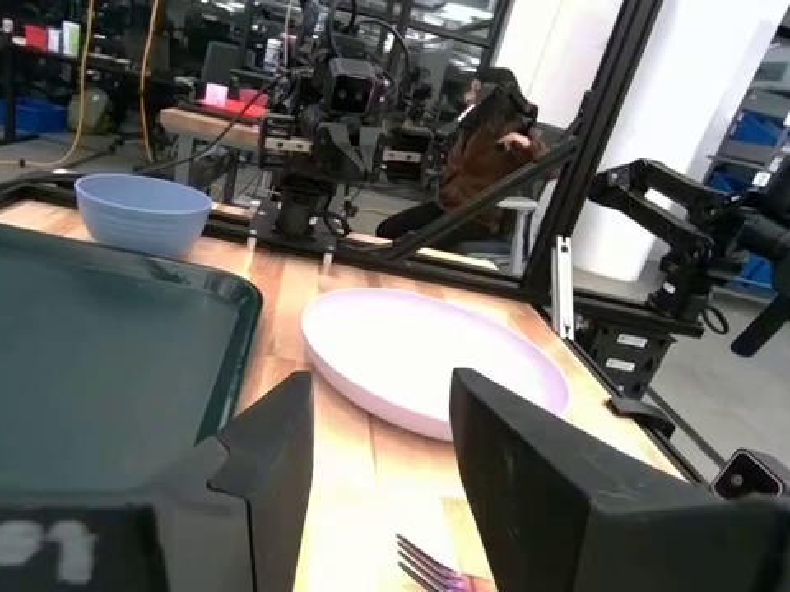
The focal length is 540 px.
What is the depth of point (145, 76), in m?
4.114
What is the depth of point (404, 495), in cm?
35.1
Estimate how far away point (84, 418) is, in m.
0.346
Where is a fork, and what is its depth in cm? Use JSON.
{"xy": [418, 559], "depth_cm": 30.4}
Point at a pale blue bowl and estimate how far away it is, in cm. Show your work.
Pixel: (144, 212)
Endpoints: (77, 201), (203, 226)
Apparent size = sqrt((203 - 77)^2 + (226 - 201)^2) = 128 px
True size: about 13.0 cm
Depth = focal length * true size / apparent size = 540 * 13.0 / 128 = 54.8 cm
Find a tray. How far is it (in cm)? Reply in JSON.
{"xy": [30, 356], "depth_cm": 39.3}
